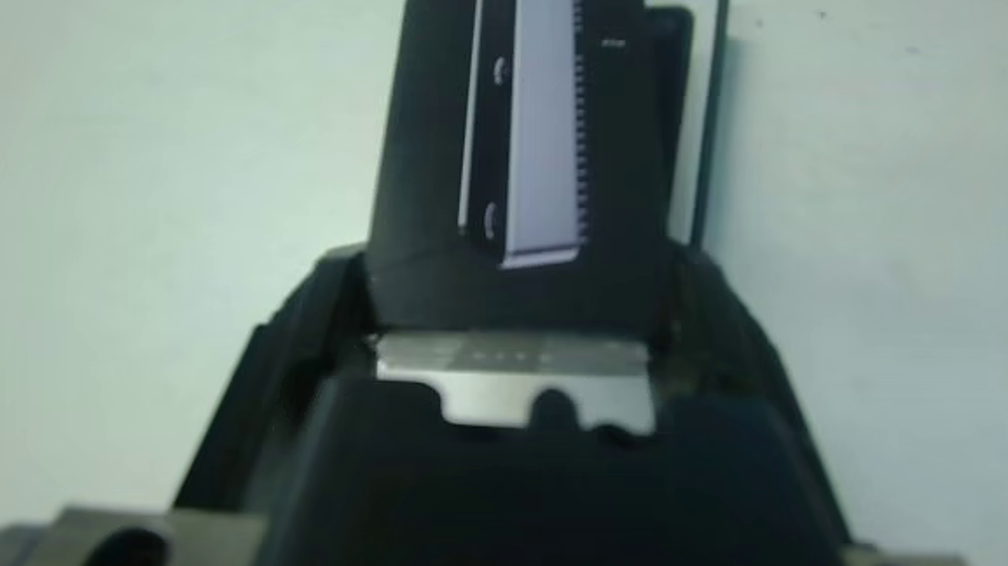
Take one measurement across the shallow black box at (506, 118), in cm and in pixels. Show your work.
Actual size ≈ 5.4 cm
Endpoints: (389, 115), (657, 124)
Size in the image = sqrt((657 - 389)^2 + (124 - 115)^2) = 268 px
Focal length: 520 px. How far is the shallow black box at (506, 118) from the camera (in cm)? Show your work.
Distance from the camera = focal length * actual size / size in the image = 520 * 5.4 / 268 = 10.5 cm
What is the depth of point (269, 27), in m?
0.24
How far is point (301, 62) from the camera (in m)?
0.23
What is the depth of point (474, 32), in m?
0.11
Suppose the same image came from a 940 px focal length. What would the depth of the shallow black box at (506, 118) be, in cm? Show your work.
Distance from the camera = focal length * actual size / size in the image = 940 * 5.4 / 268 = 18.9 cm
